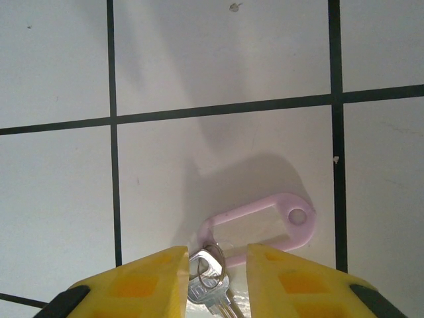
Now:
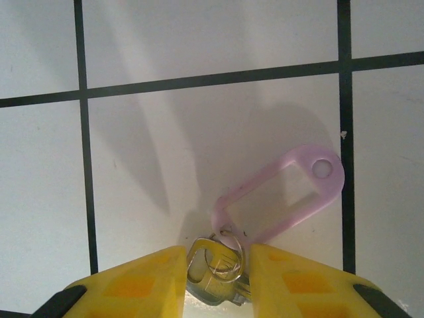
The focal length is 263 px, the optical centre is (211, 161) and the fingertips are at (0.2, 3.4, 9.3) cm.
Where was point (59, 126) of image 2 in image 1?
[94, 147]
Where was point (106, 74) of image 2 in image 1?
[131, 104]
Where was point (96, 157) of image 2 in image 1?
[123, 174]
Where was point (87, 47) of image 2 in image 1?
[117, 82]
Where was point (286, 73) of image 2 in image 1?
[283, 104]
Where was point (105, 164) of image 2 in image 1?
[130, 180]
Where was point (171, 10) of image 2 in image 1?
[186, 51]
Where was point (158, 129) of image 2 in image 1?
[171, 152]
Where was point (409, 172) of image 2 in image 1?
[396, 195]
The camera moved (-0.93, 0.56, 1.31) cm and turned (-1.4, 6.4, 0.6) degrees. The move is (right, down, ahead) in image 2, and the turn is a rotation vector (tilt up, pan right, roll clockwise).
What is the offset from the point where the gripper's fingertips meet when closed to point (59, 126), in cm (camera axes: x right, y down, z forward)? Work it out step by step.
Same point in image 1: (94, 147)
Lens distortion: small
With the camera's turn undone = (94, 147) rotated by (1.4, -6.4, -0.6) degrees = (56, 141)
Parallax in y = 141 - 126 = 15 px
Pixels from centre = 141 - 161 = -20 px
Depth = (focal length * move down - pixels from centre * move ahead) / parallax = (263 * 0.56 - (-20) * 1.31) / 15 = (147.28 - (-26.2)) / 15 = 173.48 / 15 = 11.6 cm
Right of the camera = (x - centre x) * depth / focal length = (59 - 211) * 11.6 / 263 = -6.7 cm
Down from the camera = (y - centre y) * depth / focal length = (126 - 161) * 11.6 / 263 = -1.5 cm
From the fingertips = (right, down, depth) - fingertips = (-6.7, -1.5, 11.6) - (0.2, 3.4, 9.3) = (-6.9, -4.9, 2.3) cm
If I closed now, would that point be between the fingertips? no
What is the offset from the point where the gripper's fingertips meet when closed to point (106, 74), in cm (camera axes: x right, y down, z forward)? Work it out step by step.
Same point in image 1: (131, 104)
Lens distortion: small
With the camera's turn undone = (131, 104) rotated by (1.4, -6.4, -0.6) degrees = (96, 96)
Parallax in y = 96 - 74 = 22 px
Pixels from centre = 96 - 161 = -65 px
Depth = (focal length * move down - pixels from centre * move ahead) / parallax = (263 * 0.56 - (-65) * 1.31) / 22 = (147.28 - (-85.15)) / 22 = 232.43 / 22 = 10.6 cm
Right of the camera = (x - centre x) * depth / focal length = (106 - 211) * 10.6 / 263 = -4.2 cm
Down from the camera = (y - centre y) * depth / focal length = (74 - 161) * 10.6 / 263 = -3.5 cm
From the fingertips = (right, down, depth) - fingertips = (-4.2, -3.5, 10.6) - (0.2, 3.4, 9.3) = (-4.4, -6.9, 1.3) cm
If I closed now, would that point be between the fingertips? no
